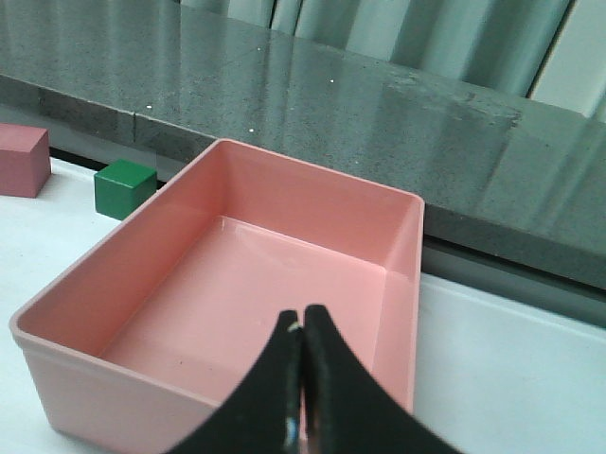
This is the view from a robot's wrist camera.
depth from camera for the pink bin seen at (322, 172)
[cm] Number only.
50.8
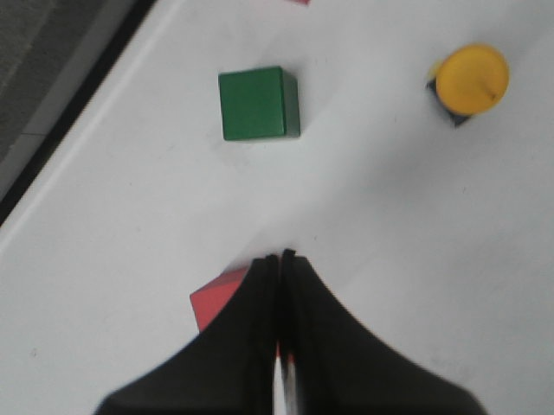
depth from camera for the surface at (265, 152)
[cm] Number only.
32.7
